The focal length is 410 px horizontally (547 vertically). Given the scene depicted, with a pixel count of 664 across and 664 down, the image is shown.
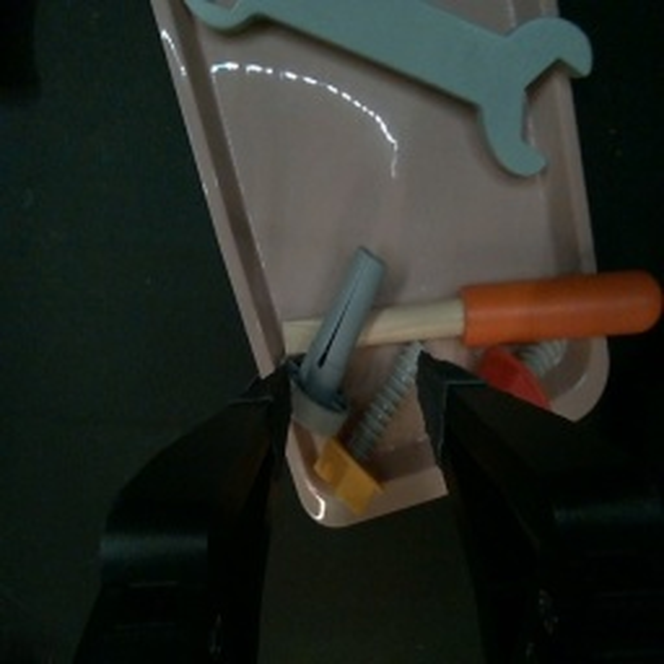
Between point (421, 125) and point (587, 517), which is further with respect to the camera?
point (421, 125)

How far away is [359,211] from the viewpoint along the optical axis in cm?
17.7

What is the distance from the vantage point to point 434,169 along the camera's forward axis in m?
0.174

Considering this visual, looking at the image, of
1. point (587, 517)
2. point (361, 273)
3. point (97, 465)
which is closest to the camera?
point (587, 517)

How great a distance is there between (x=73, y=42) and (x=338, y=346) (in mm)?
145

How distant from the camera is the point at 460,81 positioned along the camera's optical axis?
6.28 inches

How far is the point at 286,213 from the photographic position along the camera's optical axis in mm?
177

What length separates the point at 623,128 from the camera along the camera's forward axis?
0.174 meters

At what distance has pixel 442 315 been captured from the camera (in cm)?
17.0

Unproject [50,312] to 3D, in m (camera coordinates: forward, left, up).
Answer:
(0.184, 0.128, 0.007)

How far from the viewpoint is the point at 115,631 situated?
0.066m

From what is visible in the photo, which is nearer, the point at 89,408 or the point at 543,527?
the point at 543,527

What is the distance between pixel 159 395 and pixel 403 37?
0.513 ft

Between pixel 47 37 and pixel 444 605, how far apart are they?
26.7 cm

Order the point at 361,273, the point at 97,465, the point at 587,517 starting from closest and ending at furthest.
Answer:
the point at 587,517 → the point at 361,273 → the point at 97,465

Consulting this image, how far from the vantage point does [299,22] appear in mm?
157

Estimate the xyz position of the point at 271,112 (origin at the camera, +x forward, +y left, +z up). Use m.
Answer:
(0.171, 0.025, 0.070)

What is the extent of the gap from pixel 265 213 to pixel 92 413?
109mm

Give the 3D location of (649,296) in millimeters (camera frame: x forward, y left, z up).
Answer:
(161, -127, 11)

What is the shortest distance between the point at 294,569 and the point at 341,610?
1.17 inches

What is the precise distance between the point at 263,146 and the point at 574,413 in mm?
166

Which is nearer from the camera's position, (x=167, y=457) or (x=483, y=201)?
(x=167, y=457)

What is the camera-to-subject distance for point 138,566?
0.071 meters
